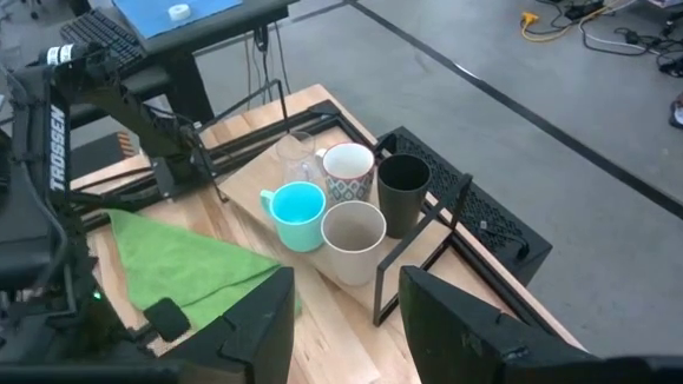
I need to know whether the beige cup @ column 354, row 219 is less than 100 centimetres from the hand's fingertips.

yes

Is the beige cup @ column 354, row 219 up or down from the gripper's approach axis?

down

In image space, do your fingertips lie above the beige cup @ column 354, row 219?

no

